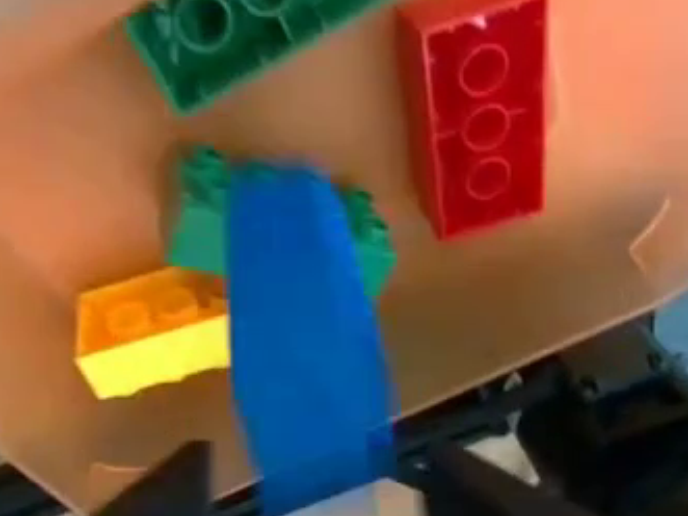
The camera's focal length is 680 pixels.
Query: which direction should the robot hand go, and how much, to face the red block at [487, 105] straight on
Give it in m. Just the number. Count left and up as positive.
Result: [-0.045, 0.056]
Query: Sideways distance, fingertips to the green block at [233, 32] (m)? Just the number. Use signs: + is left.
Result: 0.017
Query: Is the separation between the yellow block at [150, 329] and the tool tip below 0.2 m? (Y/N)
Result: Y
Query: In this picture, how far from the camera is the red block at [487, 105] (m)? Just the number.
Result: 0.167
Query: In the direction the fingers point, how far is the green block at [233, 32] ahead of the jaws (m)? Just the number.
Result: 0.064
